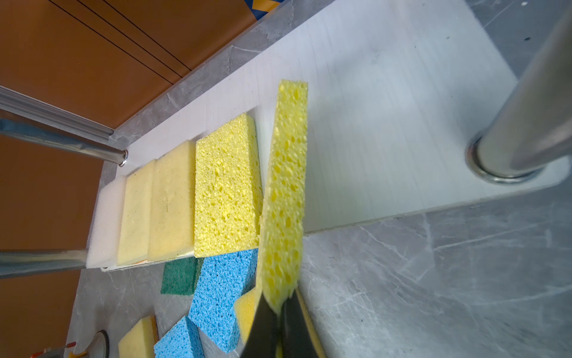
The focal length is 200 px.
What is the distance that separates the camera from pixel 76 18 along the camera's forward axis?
1.225 ft

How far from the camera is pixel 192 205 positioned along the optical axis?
209mm

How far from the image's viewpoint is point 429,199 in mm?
121

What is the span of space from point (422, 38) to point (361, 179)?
10.6 cm

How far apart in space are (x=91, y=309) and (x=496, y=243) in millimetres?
672

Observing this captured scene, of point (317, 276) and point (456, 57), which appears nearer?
point (456, 57)

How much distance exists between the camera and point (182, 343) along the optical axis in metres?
0.260

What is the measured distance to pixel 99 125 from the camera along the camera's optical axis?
25.13 inches

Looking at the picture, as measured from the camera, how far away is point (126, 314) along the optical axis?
361 mm

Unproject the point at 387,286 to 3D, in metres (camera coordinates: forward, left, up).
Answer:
(0.174, -0.094, -0.092)

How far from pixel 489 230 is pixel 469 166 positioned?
7.5cm

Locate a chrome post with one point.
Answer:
(526, 123)

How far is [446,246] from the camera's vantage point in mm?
161

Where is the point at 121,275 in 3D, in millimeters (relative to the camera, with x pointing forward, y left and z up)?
(401, 315, -191)

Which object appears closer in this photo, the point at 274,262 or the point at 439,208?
the point at 274,262

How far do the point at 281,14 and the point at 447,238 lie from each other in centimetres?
37.1

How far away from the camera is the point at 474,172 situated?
0.371 ft

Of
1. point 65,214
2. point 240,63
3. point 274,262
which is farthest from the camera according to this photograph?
point 65,214
